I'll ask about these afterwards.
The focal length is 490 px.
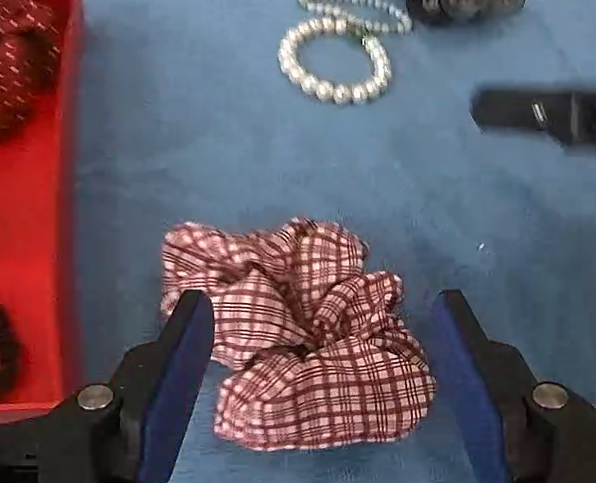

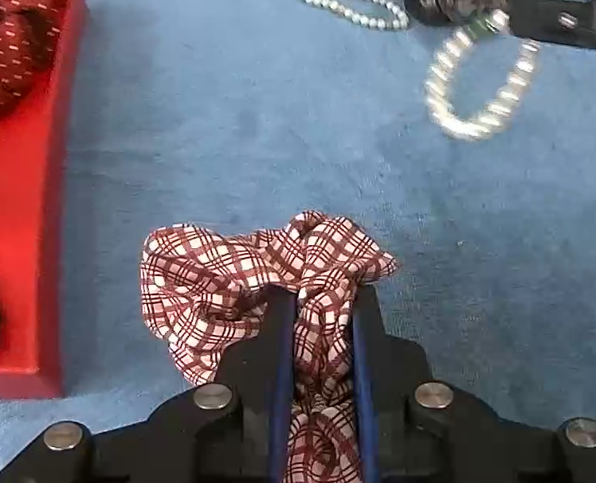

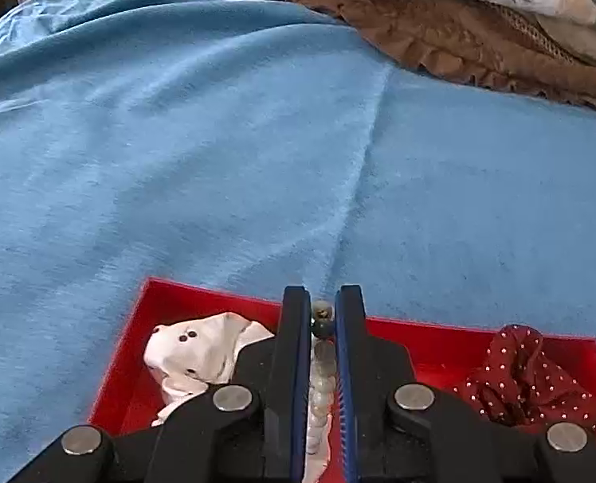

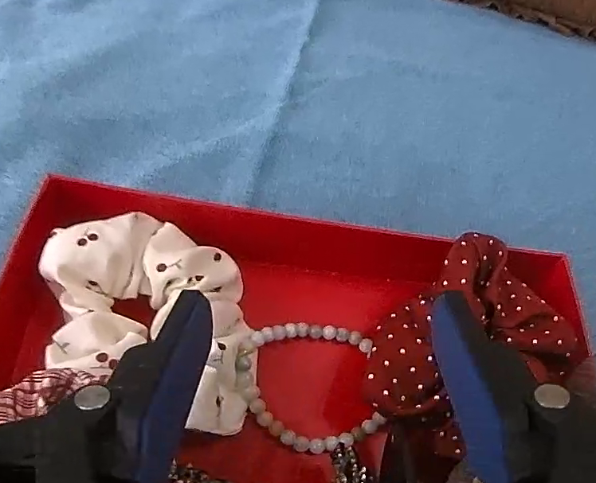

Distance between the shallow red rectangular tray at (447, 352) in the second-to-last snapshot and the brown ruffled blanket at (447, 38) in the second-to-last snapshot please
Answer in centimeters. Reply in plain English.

In the real scene, the shallow red rectangular tray at (447, 352) in the second-to-last snapshot and the brown ruffled blanket at (447, 38) in the second-to-last snapshot are separated by 34.9 centimeters, point to point.

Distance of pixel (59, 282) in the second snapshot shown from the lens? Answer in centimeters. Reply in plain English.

Measured from the camera, pixel (59, 282) in the second snapshot shown is 17.8 centimeters away.

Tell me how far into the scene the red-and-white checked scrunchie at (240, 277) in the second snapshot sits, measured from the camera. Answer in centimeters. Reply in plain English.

Judging by eye, the red-and-white checked scrunchie at (240, 277) in the second snapshot is 12.4 centimeters from the camera.

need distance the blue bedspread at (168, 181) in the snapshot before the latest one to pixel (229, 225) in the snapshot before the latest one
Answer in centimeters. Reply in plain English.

distance from the blue bedspread at (168, 181) in the snapshot before the latest one to pixel (229, 225) in the snapshot before the latest one is roughly 6.2 centimeters

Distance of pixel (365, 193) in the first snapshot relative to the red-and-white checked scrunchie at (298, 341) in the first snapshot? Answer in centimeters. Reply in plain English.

The vector from the red-and-white checked scrunchie at (298, 341) in the first snapshot to pixel (365, 193) in the first snapshot has a length of 9.4 centimeters.

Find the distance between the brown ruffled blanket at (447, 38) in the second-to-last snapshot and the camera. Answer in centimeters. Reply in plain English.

The camera is separated from the brown ruffled blanket at (447, 38) in the second-to-last snapshot by 45.2 centimeters.

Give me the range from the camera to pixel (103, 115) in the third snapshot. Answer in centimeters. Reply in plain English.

The scene depth at pixel (103, 115) in the third snapshot is 38.8 centimeters.

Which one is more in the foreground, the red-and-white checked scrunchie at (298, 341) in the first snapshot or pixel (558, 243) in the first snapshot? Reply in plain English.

Looking at the red-and-white checked scrunchie at (298, 341) in the first snapshot and pixel (558, 243) in the first snapshot, what sits nearer the lens is the red-and-white checked scrunchie at (298, 341) in the first snapshot.

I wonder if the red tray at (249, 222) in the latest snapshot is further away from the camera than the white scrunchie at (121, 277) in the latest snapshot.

yes

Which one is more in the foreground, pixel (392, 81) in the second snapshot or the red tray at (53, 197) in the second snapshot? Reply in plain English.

Comparing pixel (392, 81) in the second snapshot and the red tray at (53, 197) in the second snapshot, the smaller distance from the camera belongs to the red tray at (53, 197) in the second snapshot.

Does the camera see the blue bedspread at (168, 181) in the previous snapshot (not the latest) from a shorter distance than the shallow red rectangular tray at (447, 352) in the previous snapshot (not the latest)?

no

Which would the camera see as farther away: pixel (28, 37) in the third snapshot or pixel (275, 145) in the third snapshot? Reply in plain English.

As for pixel (28, 37) in the third snapshot and pixel (275, 145) in the third snapshot, the farther away is pixel (28, 37) in the third snapshot.

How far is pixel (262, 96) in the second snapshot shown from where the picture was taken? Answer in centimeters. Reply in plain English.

Judging by eye, pixel (262, 96) in the second snapshot shown is 24.6 centimeters from the camera.

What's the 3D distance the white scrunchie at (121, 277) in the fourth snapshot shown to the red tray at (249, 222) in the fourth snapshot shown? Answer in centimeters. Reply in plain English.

In the real scene, the white scrunchie at (121, 277) in the fourth snapshot shown and the red tray at (249, 222) in the fourth snapshot shown are separated by 5.6 centimeters, point to point.

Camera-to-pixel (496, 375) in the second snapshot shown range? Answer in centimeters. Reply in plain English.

Looking through the camera, pixel (496, 375) in the second snapshot shown is about 18.7 centimeters away.

